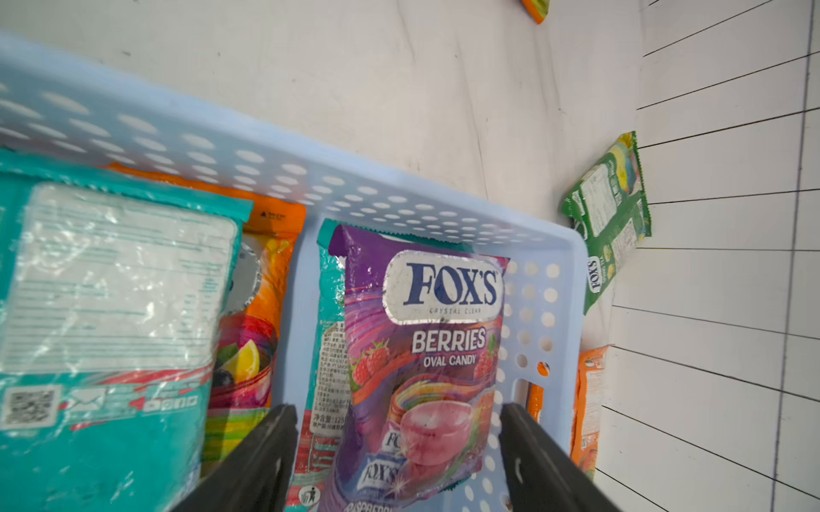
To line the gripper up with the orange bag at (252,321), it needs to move 2.9 inches left.
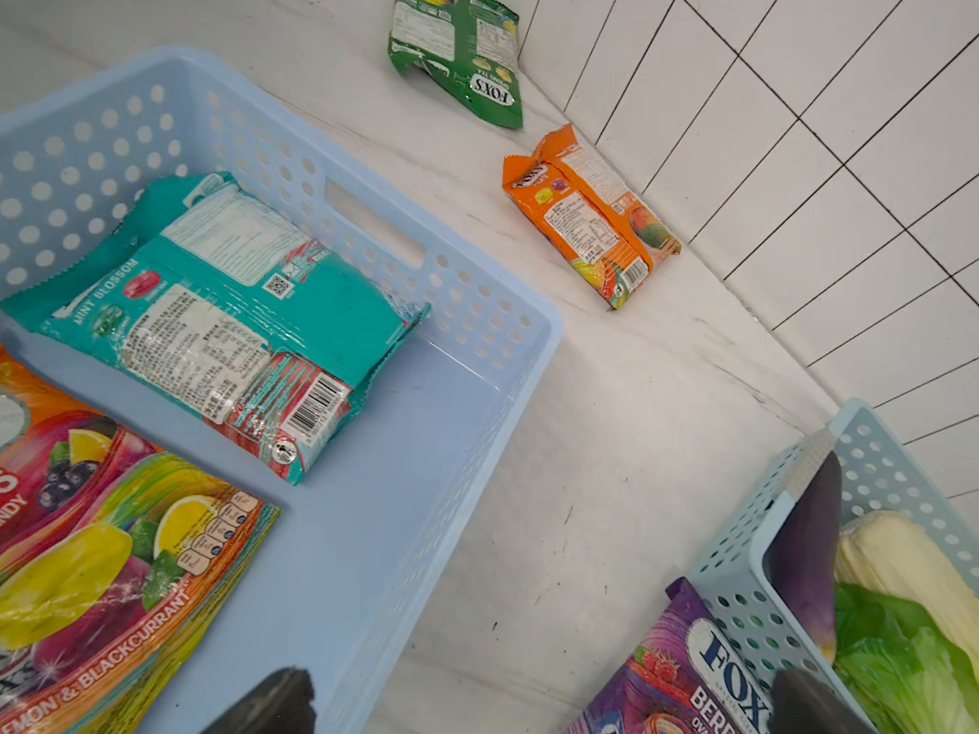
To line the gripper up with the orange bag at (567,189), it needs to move 0.8 inches right.
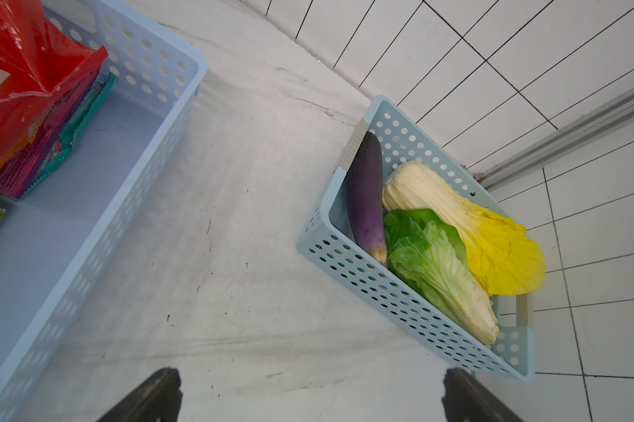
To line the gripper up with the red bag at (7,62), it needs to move 6.9 inches left.
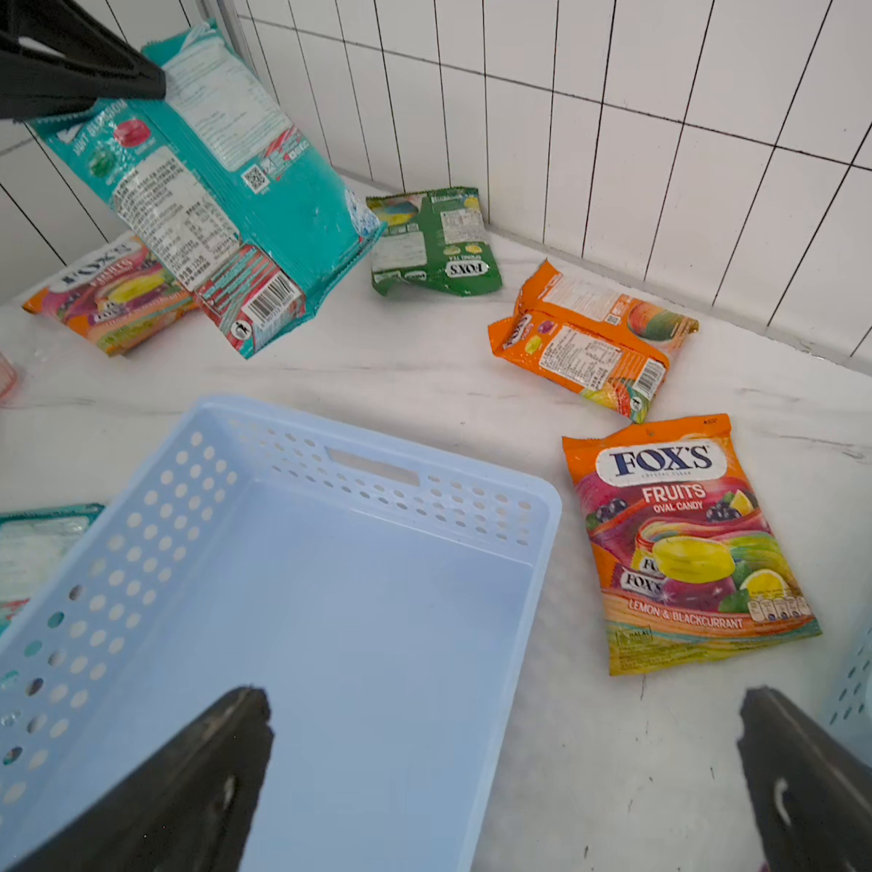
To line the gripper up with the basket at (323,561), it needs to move 5.1 inches left.
